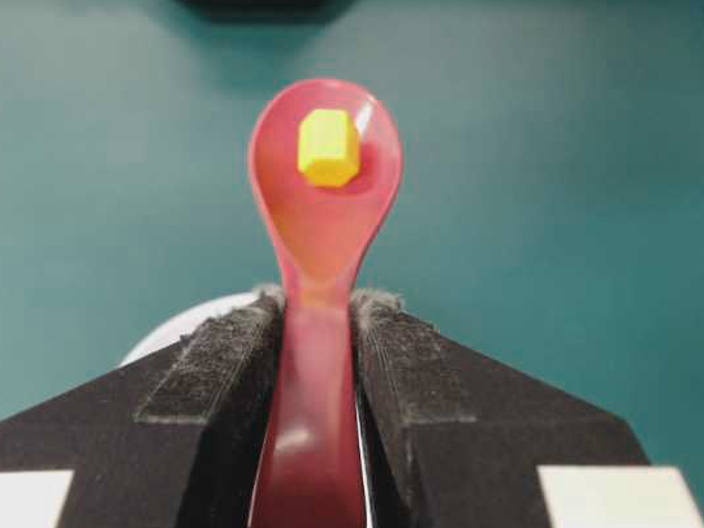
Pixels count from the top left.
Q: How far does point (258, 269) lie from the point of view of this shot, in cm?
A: The range from the camera to point (258, 269) is 49.0 centimeters.
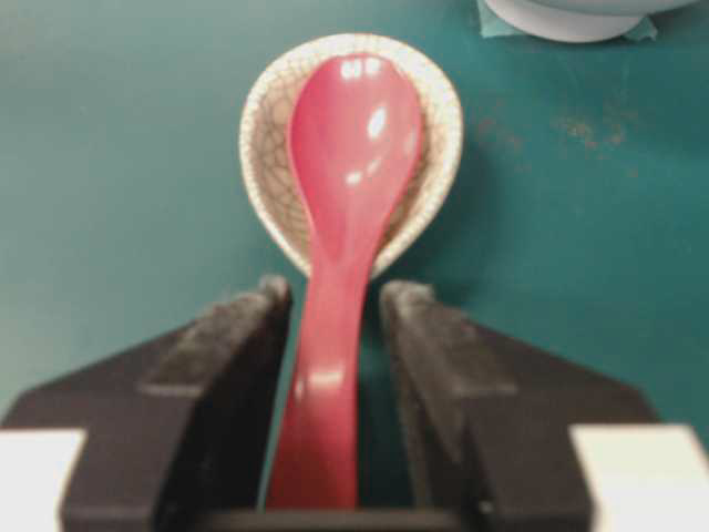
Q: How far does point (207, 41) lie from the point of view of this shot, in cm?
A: The range from the camera to point (207, 41) is 26.6 centimeters.
